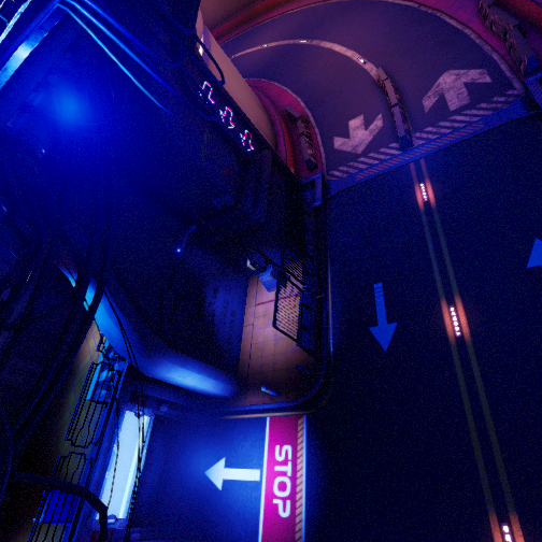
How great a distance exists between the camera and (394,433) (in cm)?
1135

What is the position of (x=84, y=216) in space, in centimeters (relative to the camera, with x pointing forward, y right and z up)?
(1194, -643, 188)

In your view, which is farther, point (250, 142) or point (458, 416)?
point (250, 142)

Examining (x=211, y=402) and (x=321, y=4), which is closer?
(x=211, y=402)

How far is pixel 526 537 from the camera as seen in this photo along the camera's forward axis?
28.0ft

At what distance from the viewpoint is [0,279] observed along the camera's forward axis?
23.2ft

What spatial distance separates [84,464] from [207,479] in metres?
5.23

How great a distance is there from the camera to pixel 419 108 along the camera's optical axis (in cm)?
1791

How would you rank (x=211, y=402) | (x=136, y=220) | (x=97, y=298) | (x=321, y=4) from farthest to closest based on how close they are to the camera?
(x=321, y=4)
(x=211, y=402)
(x=136, y=220)
(x=97, y=298)

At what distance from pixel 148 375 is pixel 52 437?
5.78 meters

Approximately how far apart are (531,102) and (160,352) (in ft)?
58.6

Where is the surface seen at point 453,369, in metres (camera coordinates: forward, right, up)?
(11.22, 5.97, -3.21)

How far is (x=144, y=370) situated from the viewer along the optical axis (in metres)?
13.0

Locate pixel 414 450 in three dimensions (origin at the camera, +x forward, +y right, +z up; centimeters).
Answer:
(1080, 450, -560)

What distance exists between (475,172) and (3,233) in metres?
16.0

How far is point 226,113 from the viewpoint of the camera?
15.7 m

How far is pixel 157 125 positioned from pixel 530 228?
44.1 ft

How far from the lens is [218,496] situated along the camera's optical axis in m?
14.0

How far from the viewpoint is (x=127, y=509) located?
12.1 meters

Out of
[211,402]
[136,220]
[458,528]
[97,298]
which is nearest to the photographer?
[97,298]

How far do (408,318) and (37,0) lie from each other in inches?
584

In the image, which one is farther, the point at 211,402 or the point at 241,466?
the point at 211,402

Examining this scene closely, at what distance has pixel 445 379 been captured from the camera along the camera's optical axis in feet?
36.8
